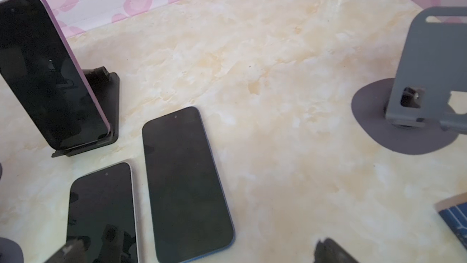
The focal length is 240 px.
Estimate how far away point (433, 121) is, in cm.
19.1
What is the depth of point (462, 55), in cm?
17.2
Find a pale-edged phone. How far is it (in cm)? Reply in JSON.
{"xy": [16, 30], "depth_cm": 21.7}
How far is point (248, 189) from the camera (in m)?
0.231
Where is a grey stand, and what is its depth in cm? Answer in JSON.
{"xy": [454, 56], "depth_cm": 17.4}
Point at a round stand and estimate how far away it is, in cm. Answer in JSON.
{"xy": [413, 141], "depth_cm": 22.3}
